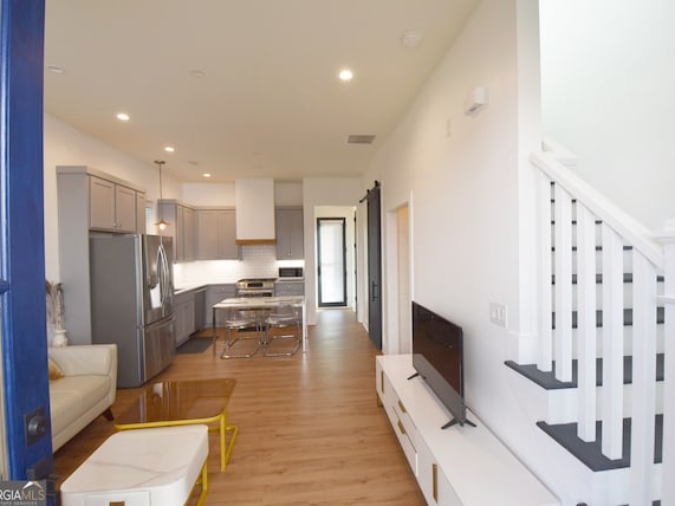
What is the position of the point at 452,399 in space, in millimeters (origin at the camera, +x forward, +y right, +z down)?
(1900, 717, 910)

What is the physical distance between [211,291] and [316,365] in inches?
129

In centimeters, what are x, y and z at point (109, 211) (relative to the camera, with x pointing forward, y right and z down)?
(390, -278, -51)

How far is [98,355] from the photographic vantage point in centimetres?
303

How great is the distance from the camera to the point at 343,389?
349 centimetres

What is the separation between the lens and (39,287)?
0.86m

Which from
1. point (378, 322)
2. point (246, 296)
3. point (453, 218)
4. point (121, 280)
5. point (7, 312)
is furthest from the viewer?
point (246, 296)

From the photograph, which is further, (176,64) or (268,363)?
(268,363)

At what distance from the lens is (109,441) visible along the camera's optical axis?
1979 millimetres

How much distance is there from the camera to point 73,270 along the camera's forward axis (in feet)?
11.9

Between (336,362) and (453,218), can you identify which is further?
(336,362)

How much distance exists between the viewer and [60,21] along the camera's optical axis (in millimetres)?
2097

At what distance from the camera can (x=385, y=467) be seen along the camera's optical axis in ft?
7.28

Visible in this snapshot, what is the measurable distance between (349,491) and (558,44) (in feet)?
12.8

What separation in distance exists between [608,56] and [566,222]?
83.7 inches

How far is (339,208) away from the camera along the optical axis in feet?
27.4

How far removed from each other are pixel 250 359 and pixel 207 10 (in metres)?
4.04

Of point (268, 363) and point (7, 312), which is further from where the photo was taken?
point (268, 363)

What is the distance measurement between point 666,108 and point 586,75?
70 cm

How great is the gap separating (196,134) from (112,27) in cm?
195

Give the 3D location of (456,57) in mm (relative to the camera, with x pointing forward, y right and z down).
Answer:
(2180, 857, -1397)

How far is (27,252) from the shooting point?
81 centimetres

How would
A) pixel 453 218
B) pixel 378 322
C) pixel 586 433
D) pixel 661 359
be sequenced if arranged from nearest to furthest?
pixel 586 433 < pixel 661 359 < pixel 453 218 < pixel 378 322
